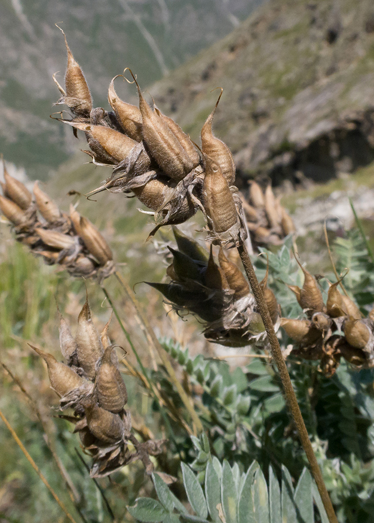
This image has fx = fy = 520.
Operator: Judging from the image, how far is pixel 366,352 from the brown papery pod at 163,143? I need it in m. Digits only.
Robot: 0.068
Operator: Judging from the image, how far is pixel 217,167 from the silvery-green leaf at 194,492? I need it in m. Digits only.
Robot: 0.075
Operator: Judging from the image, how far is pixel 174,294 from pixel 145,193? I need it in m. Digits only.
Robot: 0.027
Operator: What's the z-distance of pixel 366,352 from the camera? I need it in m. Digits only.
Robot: 0.121
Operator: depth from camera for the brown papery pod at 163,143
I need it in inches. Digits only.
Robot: 3.7
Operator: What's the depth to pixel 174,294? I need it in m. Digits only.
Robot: 0.116
